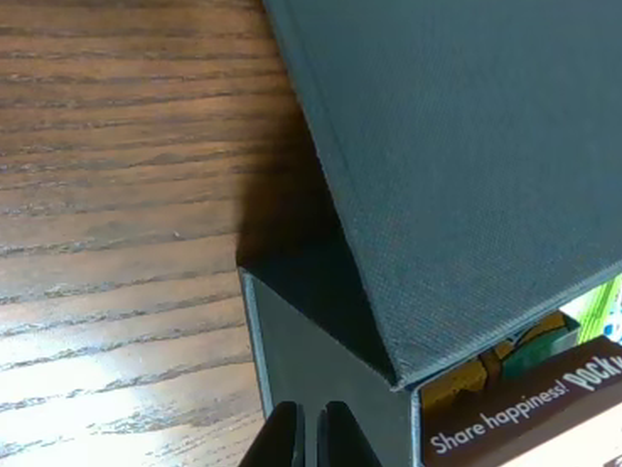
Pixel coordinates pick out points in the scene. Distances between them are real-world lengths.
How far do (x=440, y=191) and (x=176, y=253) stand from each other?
0.085m

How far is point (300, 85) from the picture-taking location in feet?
0.367

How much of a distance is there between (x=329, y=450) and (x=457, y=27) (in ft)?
0.334

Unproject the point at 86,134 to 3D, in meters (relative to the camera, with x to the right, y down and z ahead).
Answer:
(-0.059, -0.026, 0.143)

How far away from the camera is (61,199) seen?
0.144 m

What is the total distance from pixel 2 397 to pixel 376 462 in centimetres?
12.6

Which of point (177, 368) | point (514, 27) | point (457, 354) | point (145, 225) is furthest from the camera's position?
point (177, 368)

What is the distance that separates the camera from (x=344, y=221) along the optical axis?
0.112 m

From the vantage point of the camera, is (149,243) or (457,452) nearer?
(457,452)

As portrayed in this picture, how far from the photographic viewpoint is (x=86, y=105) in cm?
14.1

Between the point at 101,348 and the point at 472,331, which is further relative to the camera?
the point at 101,348

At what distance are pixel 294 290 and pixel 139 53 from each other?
0.077 metres

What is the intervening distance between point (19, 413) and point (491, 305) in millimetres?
133

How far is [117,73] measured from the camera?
0.143 meters

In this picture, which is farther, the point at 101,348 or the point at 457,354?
the point at 101,348

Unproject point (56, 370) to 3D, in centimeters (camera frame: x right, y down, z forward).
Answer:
(-7.4, 4.0, 15.7)

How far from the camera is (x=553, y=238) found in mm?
130

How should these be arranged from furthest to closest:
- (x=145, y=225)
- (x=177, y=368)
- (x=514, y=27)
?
(x=177, y=368) → (x=145, y=225) → (x=514, y=27)

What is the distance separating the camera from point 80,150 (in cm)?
14.3

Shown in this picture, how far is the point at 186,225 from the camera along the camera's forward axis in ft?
0.543

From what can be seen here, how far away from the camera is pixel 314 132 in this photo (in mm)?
112

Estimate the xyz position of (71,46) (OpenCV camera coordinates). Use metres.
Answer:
(-0.059, -0.046, 0.135)

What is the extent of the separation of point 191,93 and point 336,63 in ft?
0.181
